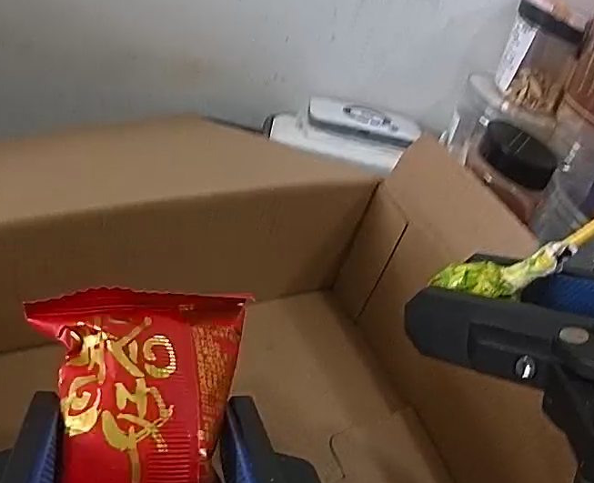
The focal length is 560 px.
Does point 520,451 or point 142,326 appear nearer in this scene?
point 142,326

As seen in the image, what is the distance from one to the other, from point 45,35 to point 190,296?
0.438 meters

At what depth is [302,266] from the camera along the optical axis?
0.318 metres

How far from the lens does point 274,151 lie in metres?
0.333

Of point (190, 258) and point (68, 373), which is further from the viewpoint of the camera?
point (190, 258)

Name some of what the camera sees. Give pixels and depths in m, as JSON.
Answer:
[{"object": "lollipop", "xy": [481, 276], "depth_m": 0.145}, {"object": "open cardboard box", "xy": [140, 195], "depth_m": 0.233}]

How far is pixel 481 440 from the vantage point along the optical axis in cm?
25.3

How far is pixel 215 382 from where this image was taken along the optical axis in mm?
112

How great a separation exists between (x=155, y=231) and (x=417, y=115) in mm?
316

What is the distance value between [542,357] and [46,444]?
101mm

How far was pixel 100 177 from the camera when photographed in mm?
256

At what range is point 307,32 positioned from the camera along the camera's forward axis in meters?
0.447

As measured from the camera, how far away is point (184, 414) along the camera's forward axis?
0.101 meters

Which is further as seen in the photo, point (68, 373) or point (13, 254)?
point (13, 254)

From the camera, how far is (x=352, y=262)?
327mm

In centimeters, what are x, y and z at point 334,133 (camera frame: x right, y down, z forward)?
(3.2, -8.4, 43.7)

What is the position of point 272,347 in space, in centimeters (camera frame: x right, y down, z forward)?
(-1.2, 5.7, 30.2)

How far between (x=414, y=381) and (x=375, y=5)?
296 millimetres
